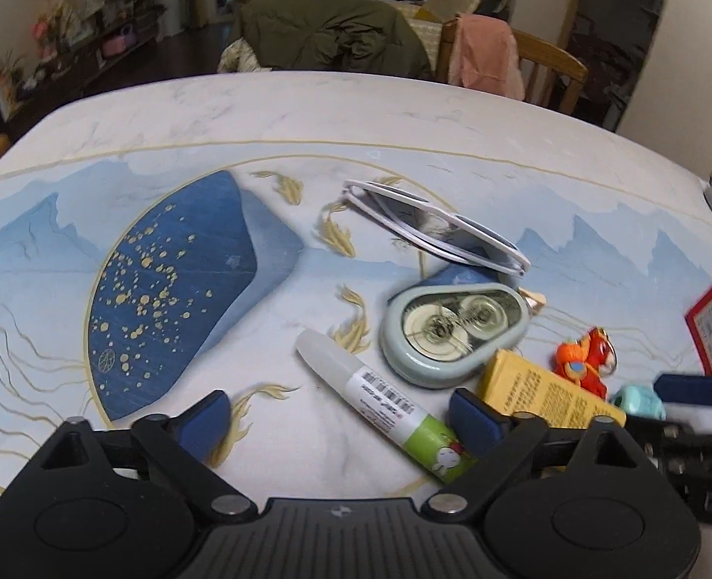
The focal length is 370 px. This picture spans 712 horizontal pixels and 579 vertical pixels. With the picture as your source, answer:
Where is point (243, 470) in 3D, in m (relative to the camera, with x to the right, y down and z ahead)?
(-0.048, 0.077, 0.140)

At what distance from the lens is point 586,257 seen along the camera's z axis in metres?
0.245

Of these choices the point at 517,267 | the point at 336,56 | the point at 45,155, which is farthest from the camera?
the point at 336,56

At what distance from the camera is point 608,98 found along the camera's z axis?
236.2 cm

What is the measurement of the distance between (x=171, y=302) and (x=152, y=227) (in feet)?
0.230

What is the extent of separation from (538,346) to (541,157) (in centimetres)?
23.7

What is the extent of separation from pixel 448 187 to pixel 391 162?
51mm

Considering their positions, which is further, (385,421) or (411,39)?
(411,39)

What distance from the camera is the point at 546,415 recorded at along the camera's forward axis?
13.2 centimetres

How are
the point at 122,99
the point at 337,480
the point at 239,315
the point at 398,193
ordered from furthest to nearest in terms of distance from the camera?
the point at 122,99 → the point at 398,193 → the point at 239,315 → the point at 337,480

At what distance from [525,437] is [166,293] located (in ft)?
0.624

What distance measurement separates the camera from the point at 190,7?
10.310 feet

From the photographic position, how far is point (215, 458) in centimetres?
14.1

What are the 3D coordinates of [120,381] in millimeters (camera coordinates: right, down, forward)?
(-119, 46, 156)

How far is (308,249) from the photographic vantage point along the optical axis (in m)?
0.220

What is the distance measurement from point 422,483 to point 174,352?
0.135 metres

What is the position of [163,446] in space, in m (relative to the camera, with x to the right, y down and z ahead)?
(-0.047, 0.038, 0.075)

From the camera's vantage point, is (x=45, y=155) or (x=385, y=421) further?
(x=45, y=155)

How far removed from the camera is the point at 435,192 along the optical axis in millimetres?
267

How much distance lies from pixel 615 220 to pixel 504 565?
0.350 m

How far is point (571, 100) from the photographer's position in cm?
86.7

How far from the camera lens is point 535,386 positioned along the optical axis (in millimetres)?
138

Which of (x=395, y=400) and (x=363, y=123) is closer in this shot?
(x=395, y=400)
